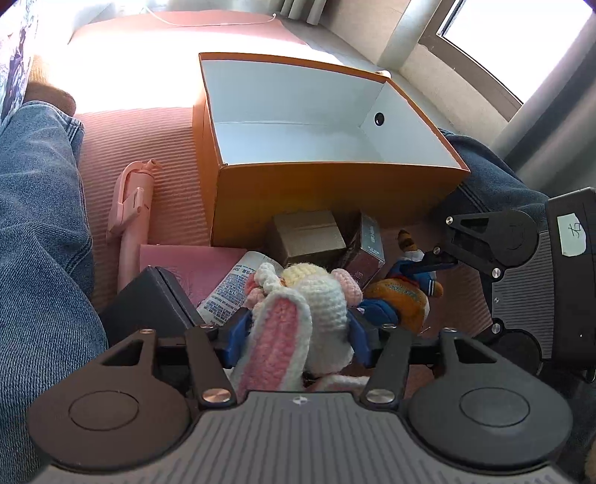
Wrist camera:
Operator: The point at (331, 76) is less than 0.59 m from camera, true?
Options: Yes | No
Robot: Yes
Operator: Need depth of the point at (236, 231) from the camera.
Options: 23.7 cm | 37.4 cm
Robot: 23.7 cm
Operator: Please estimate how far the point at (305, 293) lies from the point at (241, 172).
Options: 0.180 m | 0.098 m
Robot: 0.098 m
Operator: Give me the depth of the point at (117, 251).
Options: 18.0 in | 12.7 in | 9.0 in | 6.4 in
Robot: 9.0 in
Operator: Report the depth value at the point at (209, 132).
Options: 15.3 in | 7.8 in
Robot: 7.8 in
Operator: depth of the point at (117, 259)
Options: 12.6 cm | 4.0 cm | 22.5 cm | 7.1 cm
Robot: 22.5 cm
